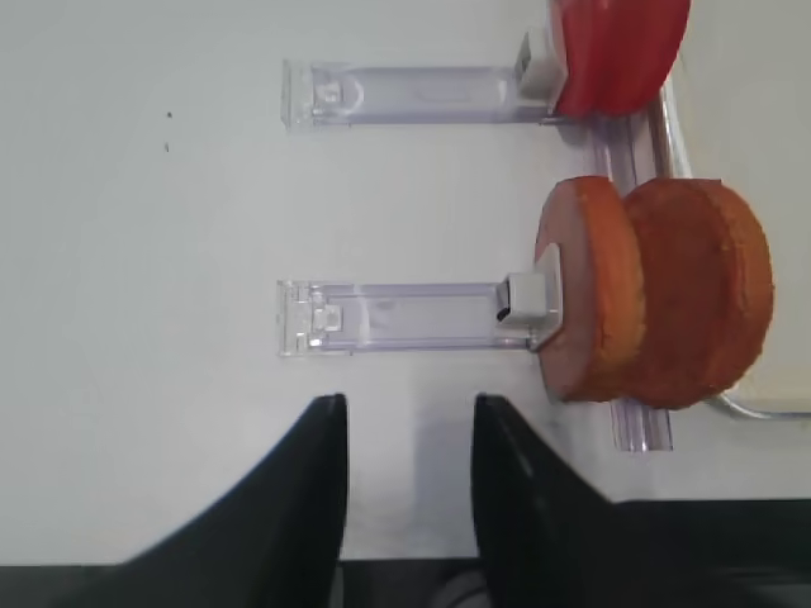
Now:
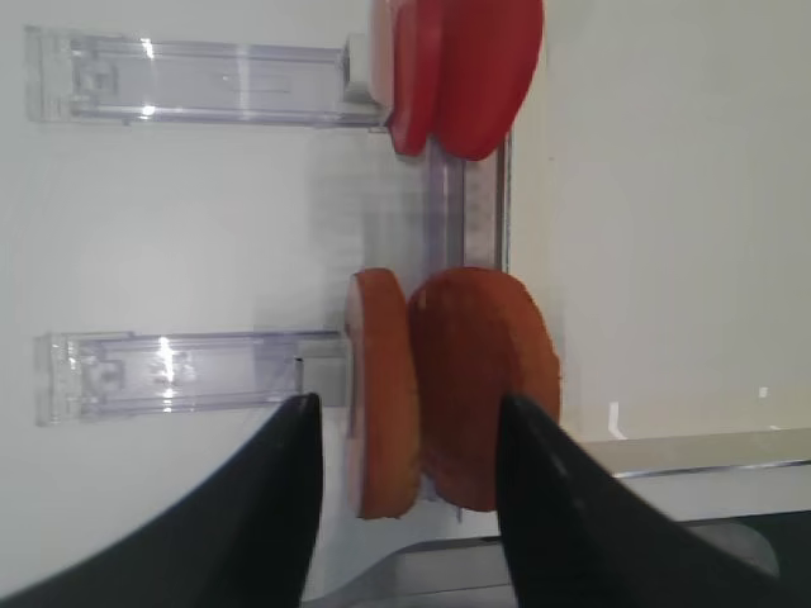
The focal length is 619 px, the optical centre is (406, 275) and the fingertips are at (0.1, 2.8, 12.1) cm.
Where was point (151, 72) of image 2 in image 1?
[368, 89]
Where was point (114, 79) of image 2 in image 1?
[341, 94]
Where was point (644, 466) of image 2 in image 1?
out of view
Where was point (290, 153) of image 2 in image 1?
[474, 143]
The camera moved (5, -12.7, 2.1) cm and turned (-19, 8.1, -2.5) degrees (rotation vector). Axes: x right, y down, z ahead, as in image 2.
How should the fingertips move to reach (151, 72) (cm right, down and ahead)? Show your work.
Same point in image 1: (368, 89)
Lens distortion: small
Corrected for the turn = (368, 89) rotated by (19, -8.1, 2.5) degrees = (278, -182)
Parallax in y = -182 - 72 = -254 px
Pixels from centre = -182 - 275 = -457 px
Depth = (focal length * move down - pixels from centre * move ahead) / parallax = (619 * (-12.7) - (-457) * 2.1) / (-254) = (-7861.3 - (-959.7)) / (-254) = -6901.6 / (-254) = 27.2 cm
Right of the camera: about -11.1 cm
Down from the camera: about -8.8 cm
Offset = (right, down, depth) - fingertips = (-11.1, -8.8, 27.2) - (0.1, 2.8, 12.1) = (-11.2, -11.6, 15.1) cm
Would closing now pinch that exact spot? no
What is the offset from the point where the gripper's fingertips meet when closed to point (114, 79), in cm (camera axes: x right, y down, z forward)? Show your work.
Same point in image 1: (341, 94)
Lens distortion: small
Corrected for the turn = (341, 94) rotated by (19, -8.1, 2.5) degrees = (244, -179)
Parallax in y = -179 - 79 = -258 px
Pixels from centre = -179 - 275 = -454 px
Depth = (focal length * move down - pixels from centre * move ahead) / parallax = (619 * (-12.7) - (-454) * 2.1) / (-258) = (-7861.3 - (-953.4)) / (-258) = -6907.9 / (-258) = 26.8 cm
Right of the camera: about -12.5 cm
Down from the camera: about -8.4 cm
Offset = (right, down, depth) - fingertips = (-12.5, -8.4, 26.8) - (0.1, 2.8, 12.1) = (-12.6, -11.2, 14.7) cm
Would closing now pinch that exact spot? no
